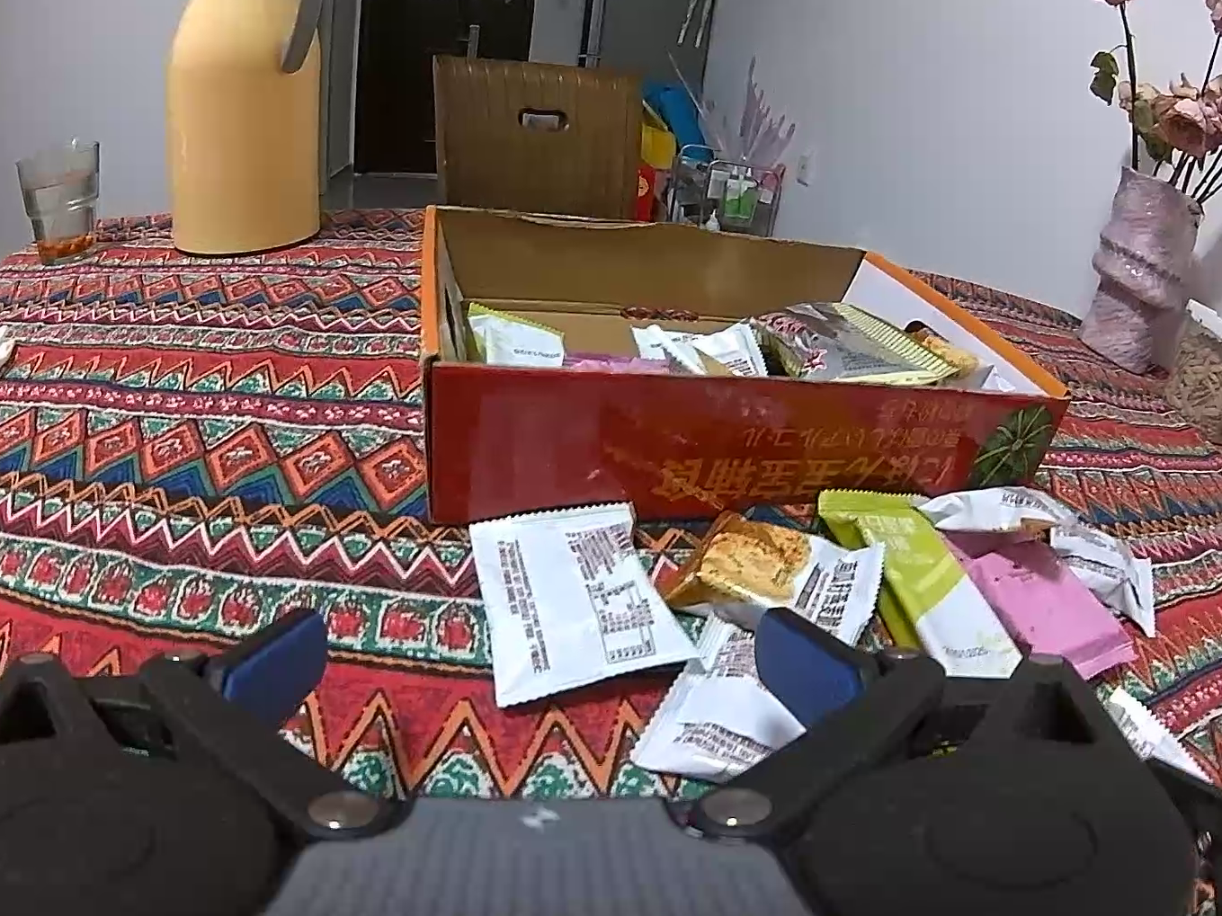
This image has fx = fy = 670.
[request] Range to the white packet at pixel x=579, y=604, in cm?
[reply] 21.3cm
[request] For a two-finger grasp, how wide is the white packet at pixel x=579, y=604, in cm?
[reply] 5.5cm
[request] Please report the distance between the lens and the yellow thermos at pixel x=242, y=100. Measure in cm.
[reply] 45.0cm
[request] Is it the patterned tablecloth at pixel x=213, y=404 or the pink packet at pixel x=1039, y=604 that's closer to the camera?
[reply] the pink packet
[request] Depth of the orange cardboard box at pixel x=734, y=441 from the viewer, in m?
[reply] 0.252m
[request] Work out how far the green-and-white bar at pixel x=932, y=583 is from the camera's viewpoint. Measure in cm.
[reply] 22.3cm
